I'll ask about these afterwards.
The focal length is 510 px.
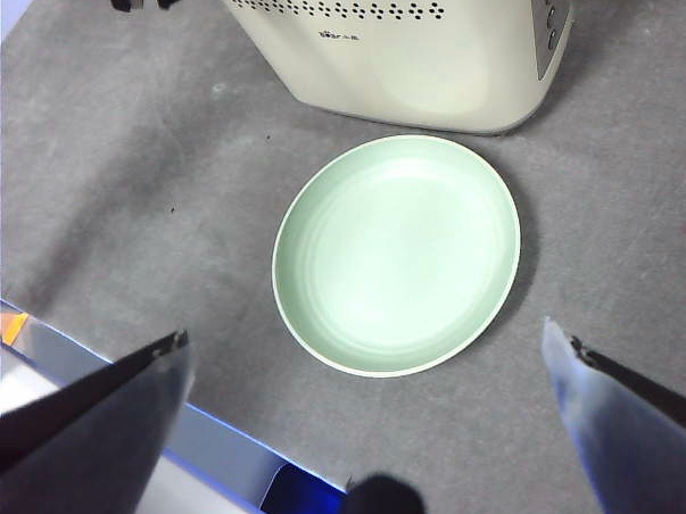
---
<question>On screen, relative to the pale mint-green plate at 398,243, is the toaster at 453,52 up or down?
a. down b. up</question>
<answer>b.</answer>
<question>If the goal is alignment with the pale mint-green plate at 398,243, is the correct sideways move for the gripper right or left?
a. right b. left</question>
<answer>a.</answer>
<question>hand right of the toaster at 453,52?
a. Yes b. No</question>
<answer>b.</answer>
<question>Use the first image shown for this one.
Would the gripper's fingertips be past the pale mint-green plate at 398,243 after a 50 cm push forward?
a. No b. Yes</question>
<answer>b.</answer>
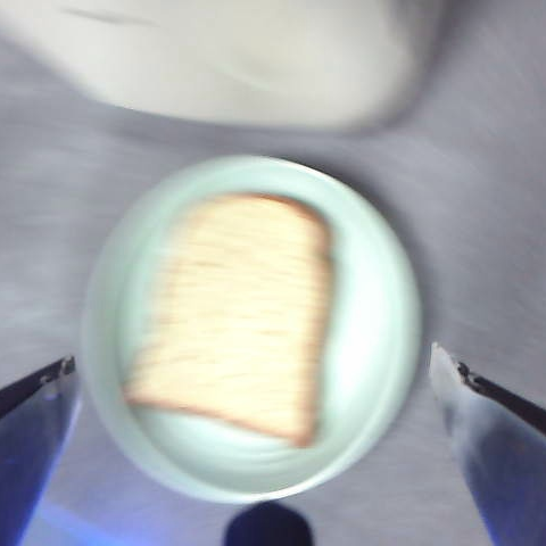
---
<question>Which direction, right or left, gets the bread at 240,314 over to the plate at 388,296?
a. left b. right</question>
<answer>b.</answer>
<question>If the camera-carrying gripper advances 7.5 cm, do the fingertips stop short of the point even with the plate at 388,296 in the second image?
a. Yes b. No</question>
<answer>a.</answer>
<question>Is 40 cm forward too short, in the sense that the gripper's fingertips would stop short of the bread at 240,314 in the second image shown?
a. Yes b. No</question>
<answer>b.</answer>
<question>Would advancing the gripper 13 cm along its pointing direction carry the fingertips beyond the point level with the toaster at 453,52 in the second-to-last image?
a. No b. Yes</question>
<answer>a.</answer>
